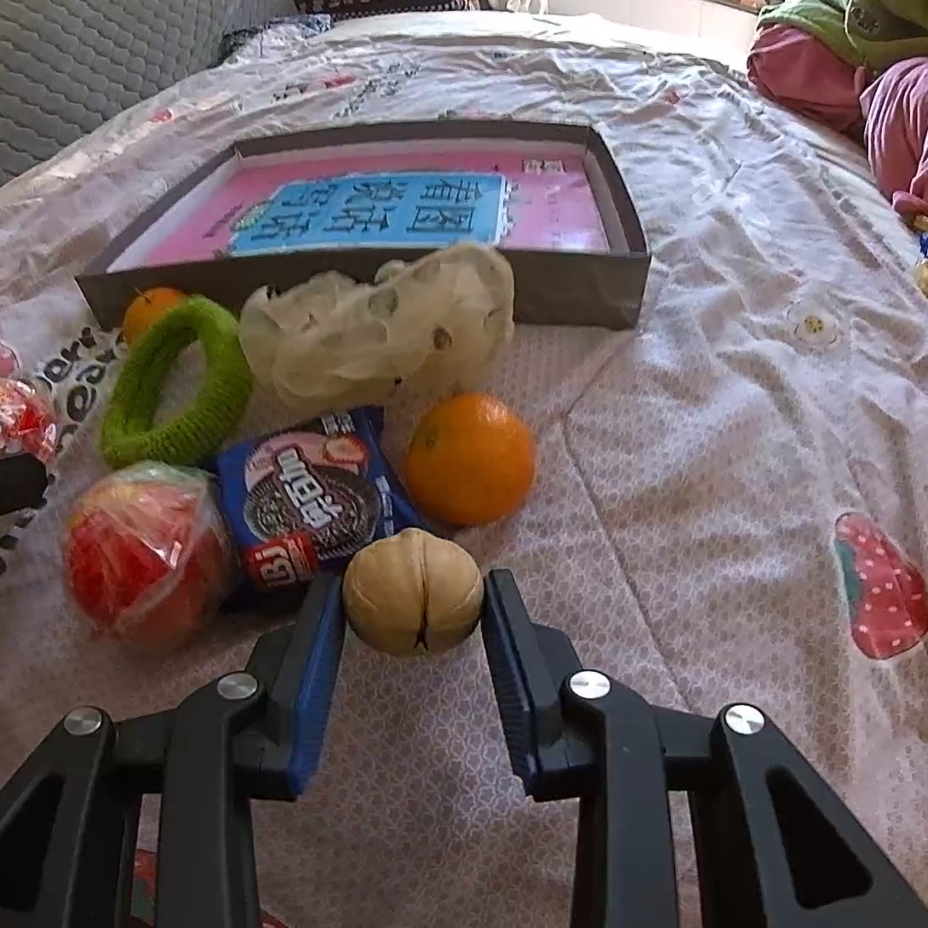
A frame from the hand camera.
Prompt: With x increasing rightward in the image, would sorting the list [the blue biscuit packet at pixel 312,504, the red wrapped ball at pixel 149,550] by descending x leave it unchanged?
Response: yes

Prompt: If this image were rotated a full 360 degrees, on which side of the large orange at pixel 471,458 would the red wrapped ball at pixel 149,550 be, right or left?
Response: left

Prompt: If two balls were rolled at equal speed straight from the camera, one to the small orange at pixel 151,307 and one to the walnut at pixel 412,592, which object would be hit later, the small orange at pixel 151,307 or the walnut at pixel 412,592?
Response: the small orange

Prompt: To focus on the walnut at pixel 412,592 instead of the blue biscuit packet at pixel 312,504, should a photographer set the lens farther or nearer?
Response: nearer

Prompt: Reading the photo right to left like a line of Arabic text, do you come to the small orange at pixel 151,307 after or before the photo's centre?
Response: after

